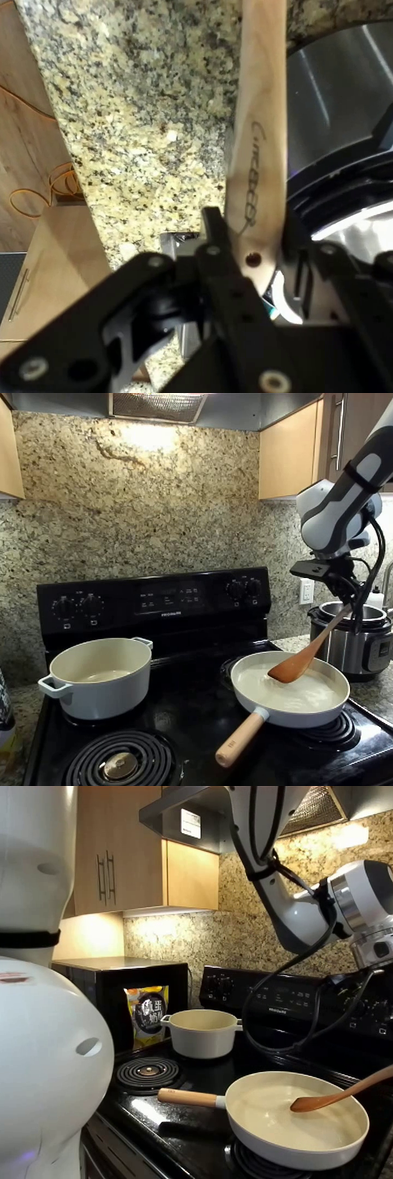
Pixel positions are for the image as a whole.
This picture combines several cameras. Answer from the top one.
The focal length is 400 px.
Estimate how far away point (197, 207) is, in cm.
57.3
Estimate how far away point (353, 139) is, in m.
0.254
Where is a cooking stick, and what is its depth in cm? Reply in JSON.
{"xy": [258, 109], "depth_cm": 14.9}
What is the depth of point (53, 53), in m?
0.405
